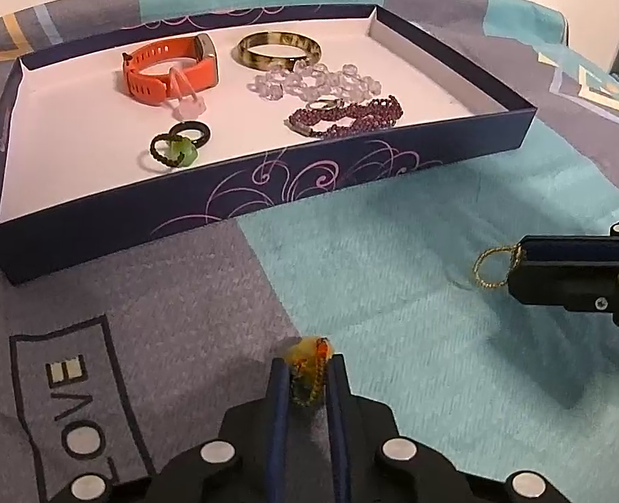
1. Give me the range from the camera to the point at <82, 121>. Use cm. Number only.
21.3
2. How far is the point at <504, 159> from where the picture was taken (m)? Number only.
0.235
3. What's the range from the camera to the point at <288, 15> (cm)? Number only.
29.9
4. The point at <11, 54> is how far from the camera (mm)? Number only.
266
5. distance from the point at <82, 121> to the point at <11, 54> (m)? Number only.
0.164
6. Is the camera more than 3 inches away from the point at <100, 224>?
Yes.
